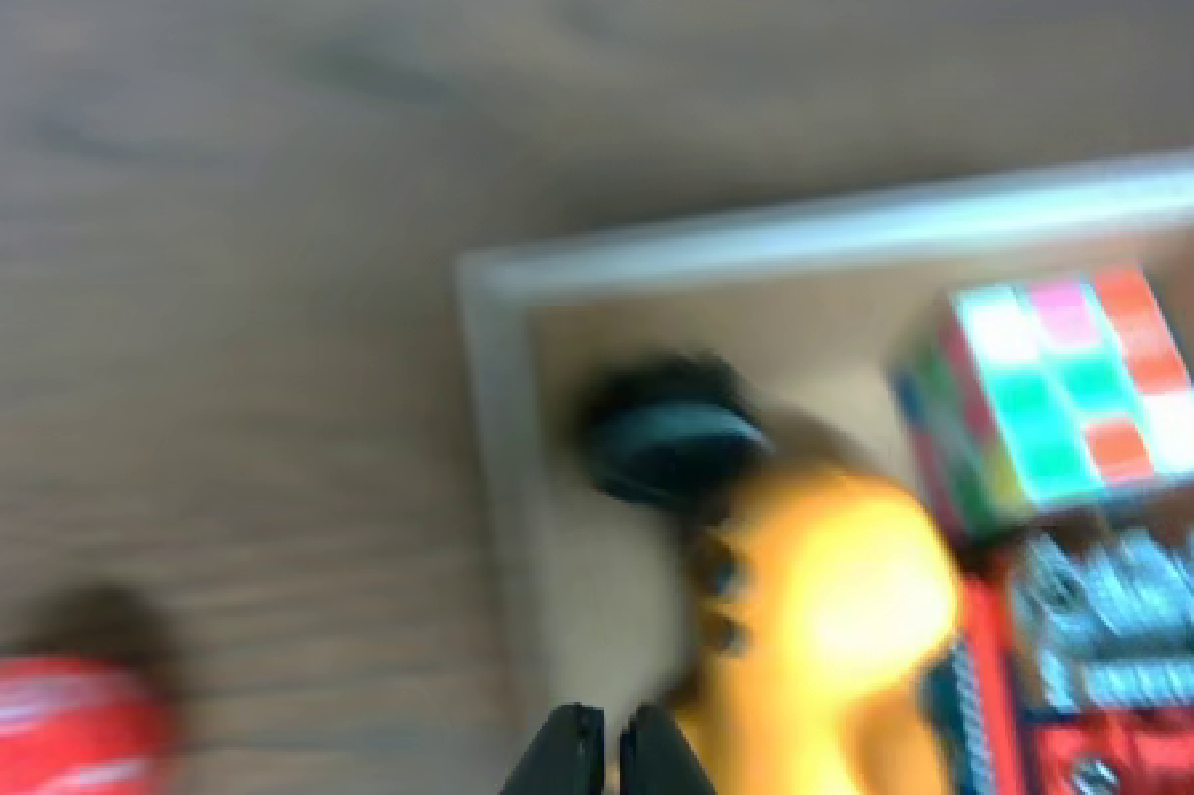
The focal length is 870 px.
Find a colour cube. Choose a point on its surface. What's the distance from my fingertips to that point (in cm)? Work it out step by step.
Where the fingertips would meet: at (589, 753), depth ≈ 9.5 cm
Colour cube: at (1043, 381), depth ≈ 22.8 cm
Forward = object depth - fingertip depth = 22.8 - 9.5 = 13.3 cm
Right of the fingertips ≈ 11.9 cm
Down from the fingertips ≈ -5.1 cm
Straight-line distance = √(forward² + right² + down²) = √(13.3² + 11.9² + (-5.1)²) = 18.6 cm
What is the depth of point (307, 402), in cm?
28.5
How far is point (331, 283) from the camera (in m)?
0.30
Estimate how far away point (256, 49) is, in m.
0.33
